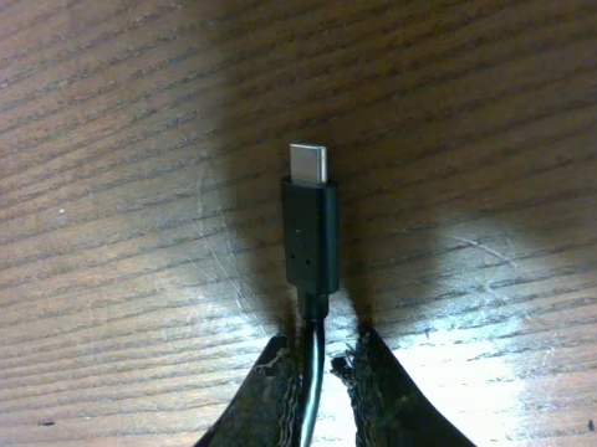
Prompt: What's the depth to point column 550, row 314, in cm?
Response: 8 centimeters

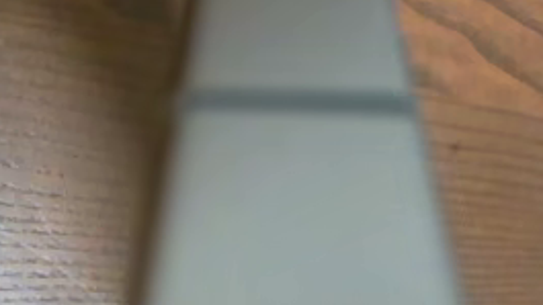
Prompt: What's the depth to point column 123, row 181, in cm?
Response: 17 centimeters

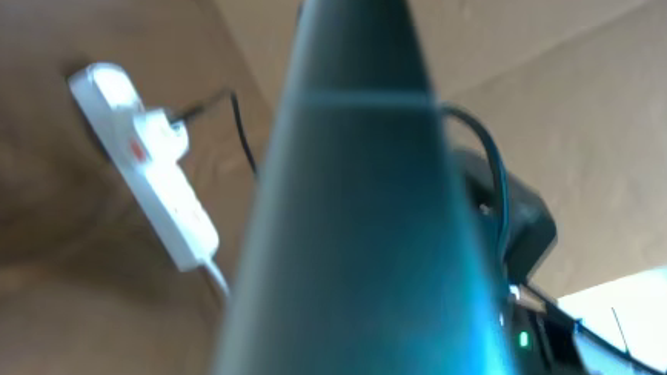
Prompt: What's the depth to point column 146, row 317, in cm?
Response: 43 centimeters

